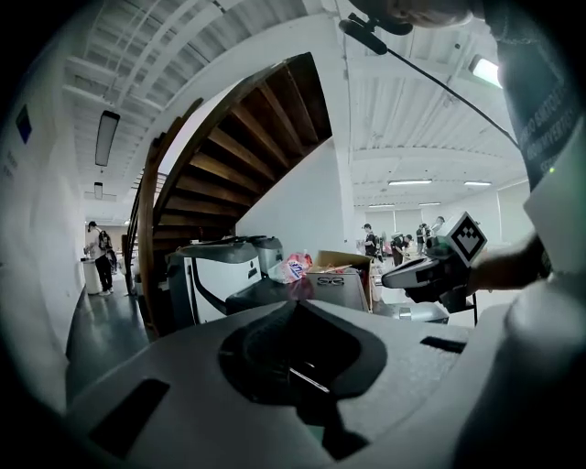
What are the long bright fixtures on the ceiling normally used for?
Lighting the room

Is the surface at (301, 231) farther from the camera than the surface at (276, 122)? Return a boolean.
true

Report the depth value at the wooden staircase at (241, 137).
1.15 m

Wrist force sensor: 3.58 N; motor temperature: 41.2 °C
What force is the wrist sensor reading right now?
The wrist force sensor reads 3.58 N.

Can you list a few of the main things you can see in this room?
Stairs, people, a cardboard box, ceiling lights

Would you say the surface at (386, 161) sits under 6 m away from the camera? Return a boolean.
true

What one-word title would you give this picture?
Workspace

